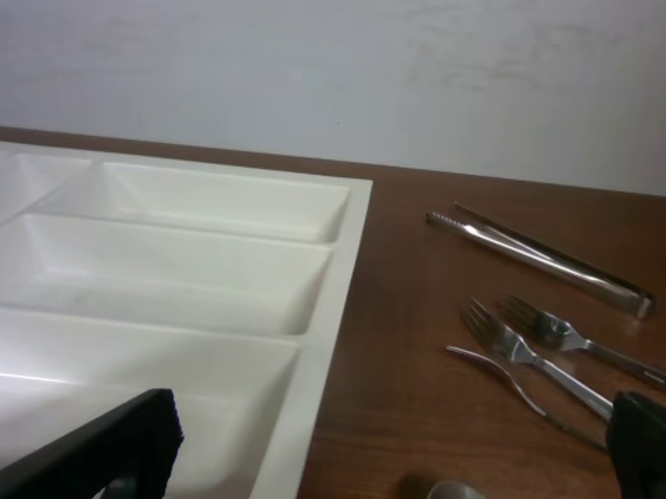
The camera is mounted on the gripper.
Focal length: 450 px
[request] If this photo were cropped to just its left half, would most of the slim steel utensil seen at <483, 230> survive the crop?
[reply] no
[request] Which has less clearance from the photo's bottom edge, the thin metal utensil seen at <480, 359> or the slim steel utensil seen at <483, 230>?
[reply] the thin metal utensil
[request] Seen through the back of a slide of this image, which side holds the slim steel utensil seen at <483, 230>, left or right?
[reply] left
